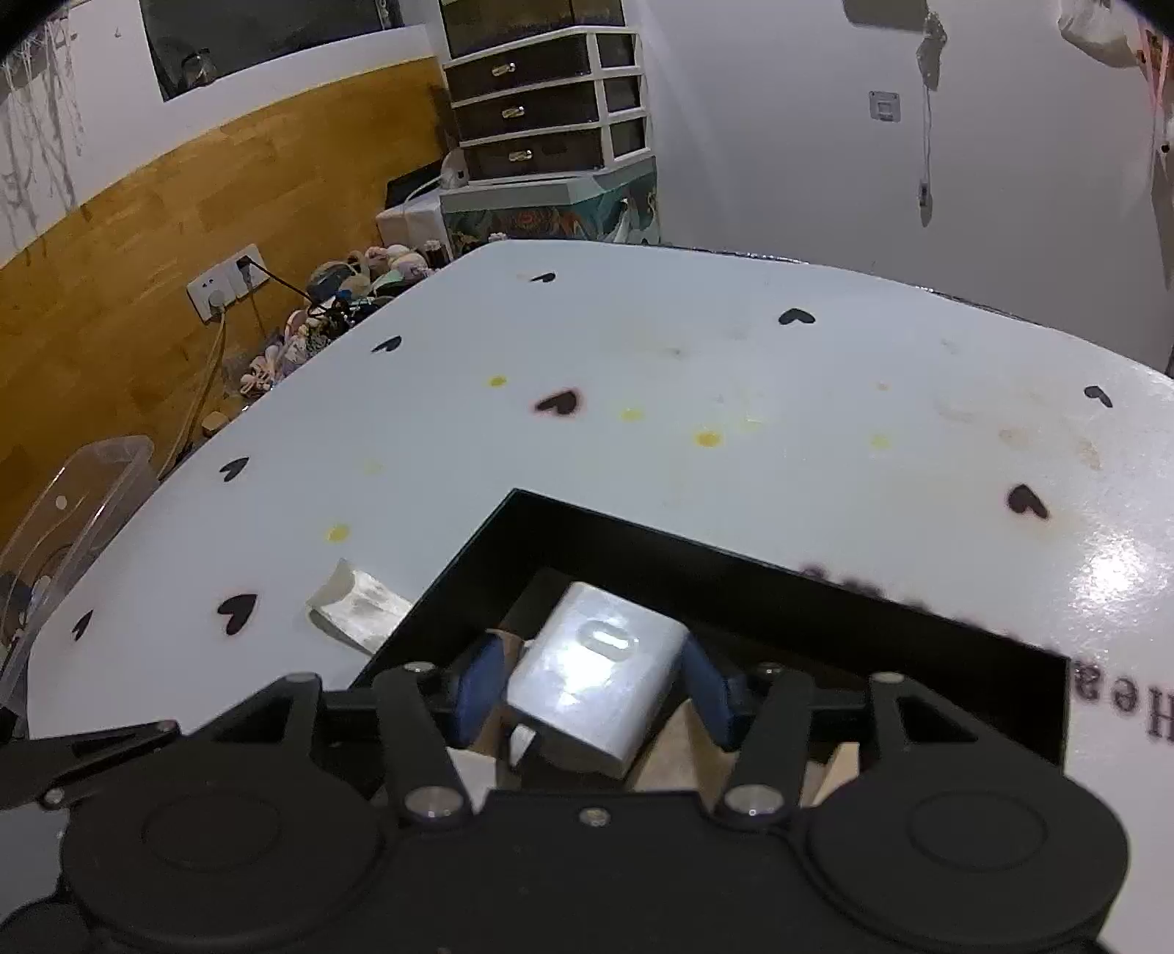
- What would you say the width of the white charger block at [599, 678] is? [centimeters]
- 4.6 centimeters
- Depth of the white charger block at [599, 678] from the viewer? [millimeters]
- 160 millimeters
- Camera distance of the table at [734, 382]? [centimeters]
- 33.4 centimeters
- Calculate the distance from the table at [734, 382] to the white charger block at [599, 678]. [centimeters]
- 23.4 centimeters
